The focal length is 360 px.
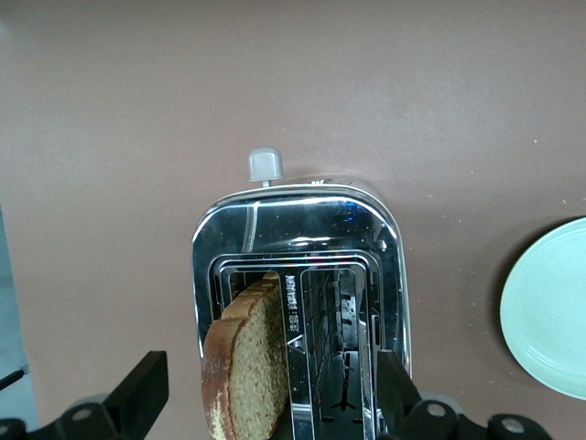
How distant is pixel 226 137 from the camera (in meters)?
0.42

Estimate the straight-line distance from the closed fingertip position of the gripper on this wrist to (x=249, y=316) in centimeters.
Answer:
7.8

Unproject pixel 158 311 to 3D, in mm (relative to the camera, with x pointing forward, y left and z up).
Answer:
(474, 184, -117)

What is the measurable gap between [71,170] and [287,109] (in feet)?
0.98

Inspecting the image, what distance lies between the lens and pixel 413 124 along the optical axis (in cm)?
38.5

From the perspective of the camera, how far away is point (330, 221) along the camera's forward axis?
23.0cm

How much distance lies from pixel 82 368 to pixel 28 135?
0.33m

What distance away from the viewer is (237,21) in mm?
401

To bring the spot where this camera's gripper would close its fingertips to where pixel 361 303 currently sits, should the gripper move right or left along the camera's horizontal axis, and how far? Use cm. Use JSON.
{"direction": "right", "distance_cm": 5.4}

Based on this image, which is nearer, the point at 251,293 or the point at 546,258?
the point at 251,293

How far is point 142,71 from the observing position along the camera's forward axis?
429 millimetres

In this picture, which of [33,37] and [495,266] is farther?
[33,37]

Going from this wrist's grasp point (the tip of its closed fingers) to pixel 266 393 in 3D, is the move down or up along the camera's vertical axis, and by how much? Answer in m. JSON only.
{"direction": "down", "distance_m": 0.064}

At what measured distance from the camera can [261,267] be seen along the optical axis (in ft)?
0.80

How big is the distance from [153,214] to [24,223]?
0.661ft

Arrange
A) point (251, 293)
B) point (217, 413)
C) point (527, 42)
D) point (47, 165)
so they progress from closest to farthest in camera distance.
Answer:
point (217, 413) < point (251, 293) < point (527, 42) < point (47, 165)

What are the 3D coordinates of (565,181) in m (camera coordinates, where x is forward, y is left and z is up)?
(0.366, -0.281, 0.045)

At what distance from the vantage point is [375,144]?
0.39m

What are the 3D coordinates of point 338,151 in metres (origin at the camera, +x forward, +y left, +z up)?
(0.403, -0.048, 0.082)

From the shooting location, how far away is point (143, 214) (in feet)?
1.50

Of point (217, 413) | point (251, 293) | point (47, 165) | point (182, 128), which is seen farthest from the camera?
point (47, 165)

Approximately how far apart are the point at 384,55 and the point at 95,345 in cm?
53.3

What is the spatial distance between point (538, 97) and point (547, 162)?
67 mm

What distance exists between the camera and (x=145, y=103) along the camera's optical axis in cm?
43.5

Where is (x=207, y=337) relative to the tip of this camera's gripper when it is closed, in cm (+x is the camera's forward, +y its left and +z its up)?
(5.4, 4.4, -0.8)

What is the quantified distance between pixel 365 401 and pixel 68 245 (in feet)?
1.46

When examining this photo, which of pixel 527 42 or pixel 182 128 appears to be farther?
pixel 182 128
